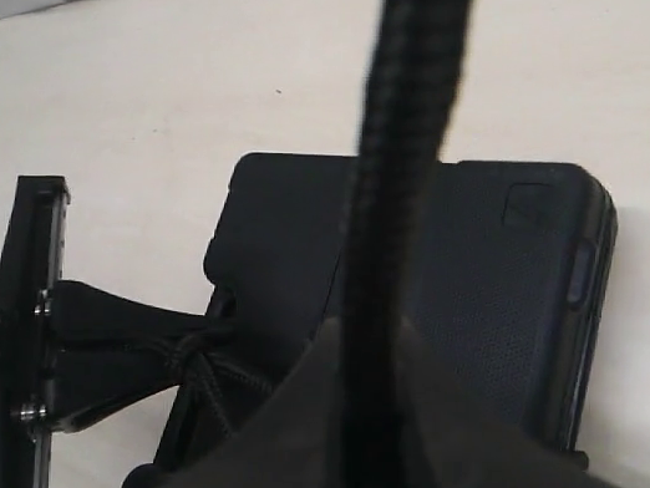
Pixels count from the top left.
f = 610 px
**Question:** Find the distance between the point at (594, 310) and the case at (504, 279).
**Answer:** about 3.6 cm

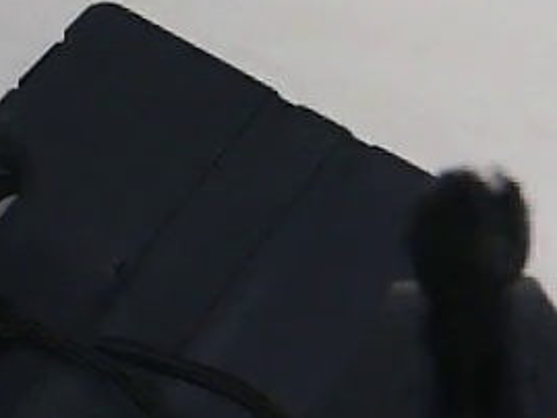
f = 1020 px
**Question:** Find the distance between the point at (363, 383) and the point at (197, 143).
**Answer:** about 34.8 cm

